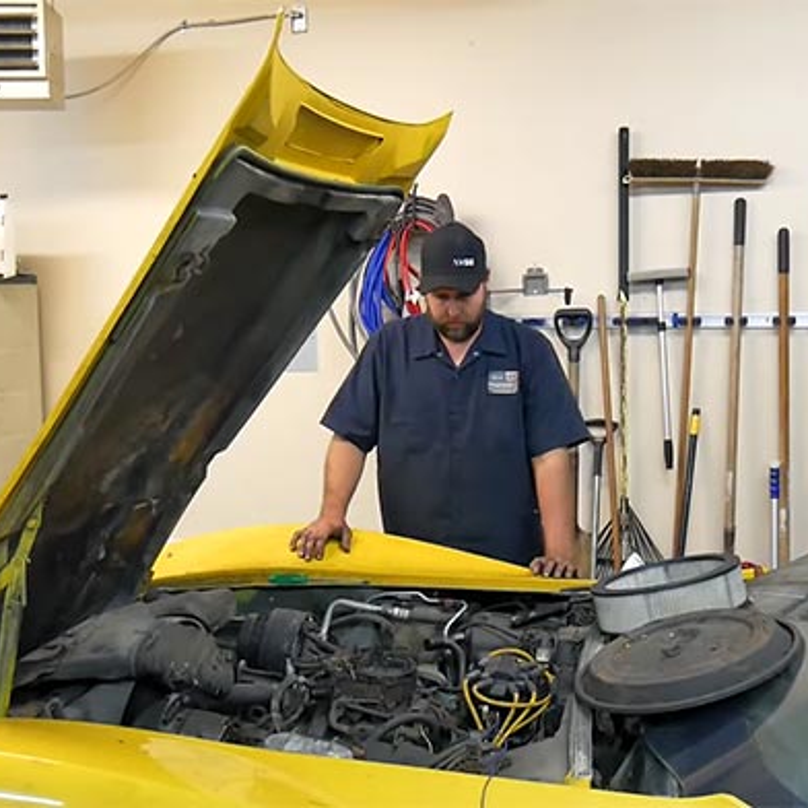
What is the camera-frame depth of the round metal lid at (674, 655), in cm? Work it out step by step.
Edges: (574, 687), (799, 636)
Real size across the line of sight ≈ 30.5 cm
Apparent size = √((799 - 574)² + (687 - 636)²) = 231 px
Focal length ≈ 1060 px
Depth = focal length · real size / apparent size = 1060 · 30.5 / 231 = 140.0 cm
